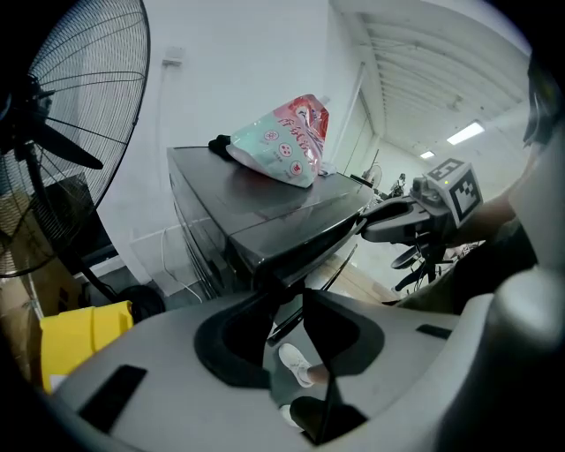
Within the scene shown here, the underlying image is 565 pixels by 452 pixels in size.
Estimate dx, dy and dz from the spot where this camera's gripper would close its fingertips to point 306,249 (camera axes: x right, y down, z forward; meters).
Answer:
(0.012, -0.031, 0.007)

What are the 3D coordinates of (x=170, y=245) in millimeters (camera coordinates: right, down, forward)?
(-552, 102, 523)

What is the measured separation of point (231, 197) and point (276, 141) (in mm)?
117

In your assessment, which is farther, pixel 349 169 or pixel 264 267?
pixel 349 169

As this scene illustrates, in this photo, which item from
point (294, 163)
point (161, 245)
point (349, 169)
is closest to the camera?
point (294, 163)

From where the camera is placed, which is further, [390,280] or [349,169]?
[349,169]

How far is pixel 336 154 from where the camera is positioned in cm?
177.6

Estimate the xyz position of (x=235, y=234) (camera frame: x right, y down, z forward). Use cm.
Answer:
(-4.0, 0.8, 10.2)

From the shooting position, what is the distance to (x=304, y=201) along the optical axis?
0.16 meters

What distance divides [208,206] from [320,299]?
12.3 centimetres

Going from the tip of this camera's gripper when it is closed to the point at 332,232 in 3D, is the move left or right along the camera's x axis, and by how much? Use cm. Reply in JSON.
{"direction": "right", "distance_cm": 4.3}

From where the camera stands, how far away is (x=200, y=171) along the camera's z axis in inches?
6.41

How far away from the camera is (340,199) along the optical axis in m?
0.22

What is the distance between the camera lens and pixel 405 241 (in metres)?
0.15

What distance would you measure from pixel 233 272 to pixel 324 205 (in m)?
0.13

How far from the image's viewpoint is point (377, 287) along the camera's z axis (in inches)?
59.61

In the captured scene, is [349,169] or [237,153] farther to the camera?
[349,169]

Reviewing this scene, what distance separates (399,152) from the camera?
3.39 metres

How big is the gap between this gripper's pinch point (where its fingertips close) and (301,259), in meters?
0.02

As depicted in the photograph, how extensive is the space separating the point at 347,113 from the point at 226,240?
88.05 inches

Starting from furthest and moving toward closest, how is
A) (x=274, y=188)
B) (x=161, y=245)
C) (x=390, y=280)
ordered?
(x=390, y=280) → (x=161, y=245) → (x=274, y=188)

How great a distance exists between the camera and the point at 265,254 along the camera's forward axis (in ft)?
0.32

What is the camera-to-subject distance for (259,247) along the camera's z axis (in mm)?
99

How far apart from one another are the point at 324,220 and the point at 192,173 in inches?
7.16

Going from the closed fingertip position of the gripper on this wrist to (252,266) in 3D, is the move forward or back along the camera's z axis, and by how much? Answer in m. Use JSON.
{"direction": "back", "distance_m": 0.019}

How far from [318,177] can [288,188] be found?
17.8cm

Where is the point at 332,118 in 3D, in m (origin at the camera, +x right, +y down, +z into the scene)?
(0.565, -1.265, 1.282)
